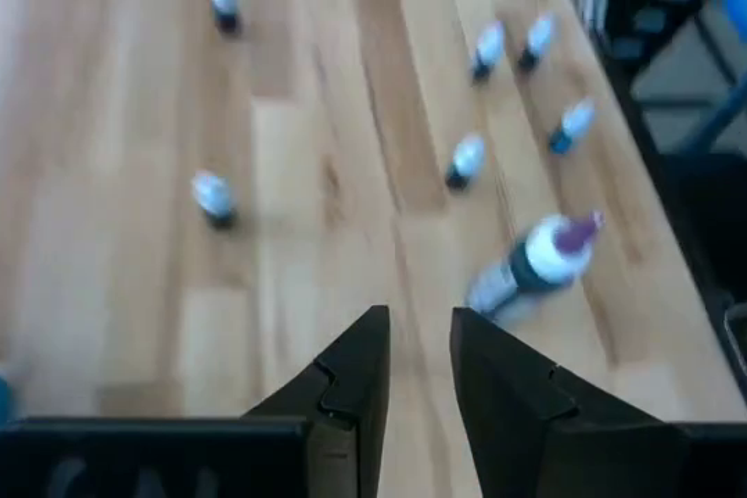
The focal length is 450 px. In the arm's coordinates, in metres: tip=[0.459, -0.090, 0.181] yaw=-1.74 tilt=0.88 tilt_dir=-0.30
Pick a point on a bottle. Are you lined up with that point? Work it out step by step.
Bottle: pixel (545, 262)
Where the gripper would land, going straight down: (357, 434)
Gap right in the image ≈ 0.080 m
Gap up in the image ≈ 0.067 m
Image right, in the arm's axes = (cos(yaw), sin(yaw)) = (cos(-1.74), sin(-1.74)) = (-0.168, -0.986)
Image up, in the arm's axes = (-sin(yaw), cos(yaw)) = (0.986, -0.168)
Move = gap right · image right + gap up · image up = 0.080 · (-0.168, -0.986) + 0.067 · (0.986, -0.168) = (0.053, -0.090) m
Goal = tip + move = (0.459, -0.090) + (0.053, -0.090) = (0.512, -0.180) m
Length of the move = √(0.053² + (-0.090)²) = 0.104 m
Lined up (within 0.02 m)? 0.104 ≥ 0.02, so no
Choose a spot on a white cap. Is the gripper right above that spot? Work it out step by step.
White cap: pixel (469, 160)
Where the gripper would land, going straight down: (357, 434)
Gap right in the image ≈ 0.066 m
Gap up in the image ≈ 0.174 m
Image right, in the arm's axes = (cos(yaw), sin(yaw)) = (cos(-1.74), sin(-1.74)) = (-0.168, -0.986)
Image up, in the arm's axes = (-sin(yaw), cos(yaw)) = (0.986, -0.168)
Move = gap right · image right + gap up · image up = 0.066 · (-0.168, -0.986) + 0.174 · (0.986, -0.168) = (0.160, -0.094) m
Goal = tip + move = (0.459, -0.090) + (0.160, -0.094) = (0.619, -0.184) m
Length of the move = √(0.160² + (-0.094)²) = 0.186 m
Lined up (within 0.02 m)? 0.186 ≥ 0.02, so no
